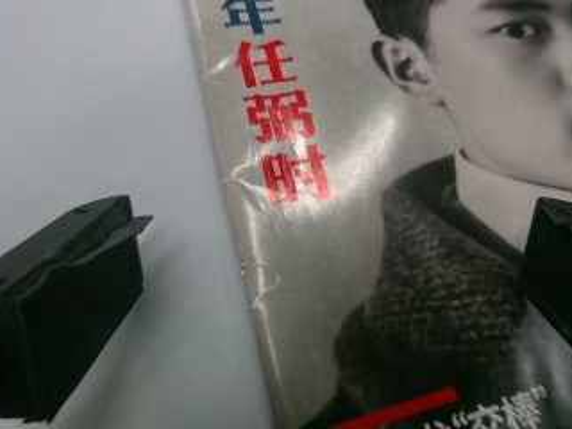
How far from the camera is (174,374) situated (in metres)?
0.09

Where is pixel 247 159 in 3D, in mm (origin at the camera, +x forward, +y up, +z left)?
(112, 16, 11)

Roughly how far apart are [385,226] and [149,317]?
0.07 m

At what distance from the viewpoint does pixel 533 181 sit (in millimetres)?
109

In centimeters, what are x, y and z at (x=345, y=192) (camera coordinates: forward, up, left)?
(10.9, 0.6, -1.7)

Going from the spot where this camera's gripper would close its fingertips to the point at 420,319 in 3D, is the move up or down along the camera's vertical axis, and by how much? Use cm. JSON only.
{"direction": "down", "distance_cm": 2.4}

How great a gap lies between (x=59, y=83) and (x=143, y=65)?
26 millimetres

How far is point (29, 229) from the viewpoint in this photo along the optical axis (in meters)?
0.10

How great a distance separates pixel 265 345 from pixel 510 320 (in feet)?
0.20

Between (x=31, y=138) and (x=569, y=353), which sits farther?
(x=31, y=138)

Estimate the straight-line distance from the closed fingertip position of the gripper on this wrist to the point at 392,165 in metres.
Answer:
0.02

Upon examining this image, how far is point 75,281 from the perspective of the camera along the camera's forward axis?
6.5cm

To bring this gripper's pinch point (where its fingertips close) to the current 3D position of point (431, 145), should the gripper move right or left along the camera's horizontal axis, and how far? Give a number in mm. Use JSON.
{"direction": "right", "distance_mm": 28}

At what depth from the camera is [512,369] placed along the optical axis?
0.302 feet

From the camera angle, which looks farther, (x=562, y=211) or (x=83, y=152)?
(x=83, y=152)

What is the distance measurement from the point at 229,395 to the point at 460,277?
0.213ft

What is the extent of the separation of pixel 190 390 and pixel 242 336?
1.6 cm

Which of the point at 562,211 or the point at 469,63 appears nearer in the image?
the point at 562,211

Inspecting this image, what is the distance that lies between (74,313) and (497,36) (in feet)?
0.49

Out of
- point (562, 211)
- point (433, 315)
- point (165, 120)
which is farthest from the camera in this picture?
point (165, 120)

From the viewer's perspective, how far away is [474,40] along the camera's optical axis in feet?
0.42

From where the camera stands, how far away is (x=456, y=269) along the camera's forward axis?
3.98 inches

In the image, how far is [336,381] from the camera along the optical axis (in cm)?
9.1

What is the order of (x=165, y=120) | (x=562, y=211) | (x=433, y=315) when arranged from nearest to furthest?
(x=562, y=211) < (x=433, y=315) < (x=165, y=120)

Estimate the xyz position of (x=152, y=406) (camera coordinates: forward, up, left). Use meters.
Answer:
(0.089, -0.044, 0.030)

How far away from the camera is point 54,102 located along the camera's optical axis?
0.393 feet

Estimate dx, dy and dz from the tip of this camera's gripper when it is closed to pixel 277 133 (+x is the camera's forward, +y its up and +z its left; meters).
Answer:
(0.004, 0.026, 0.018)
